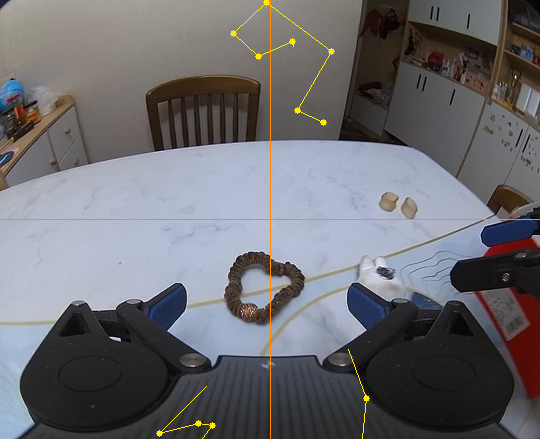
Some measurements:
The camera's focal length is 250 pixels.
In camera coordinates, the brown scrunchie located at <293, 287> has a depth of 21.9 cm.
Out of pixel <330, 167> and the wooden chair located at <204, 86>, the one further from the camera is the wooden chair located at <204, 86>.
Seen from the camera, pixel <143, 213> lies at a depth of 29.0 cm.
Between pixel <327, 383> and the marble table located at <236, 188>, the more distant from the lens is the marble table located at <236, 188>.
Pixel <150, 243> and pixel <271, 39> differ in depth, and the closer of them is pixel <150, 243>.
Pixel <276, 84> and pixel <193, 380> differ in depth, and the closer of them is pixel <193, 380>.
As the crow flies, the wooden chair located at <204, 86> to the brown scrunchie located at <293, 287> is 90.0 cm.
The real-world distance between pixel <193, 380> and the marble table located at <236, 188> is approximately 30.2 cm.
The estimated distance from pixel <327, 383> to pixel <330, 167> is 39.2 cm.
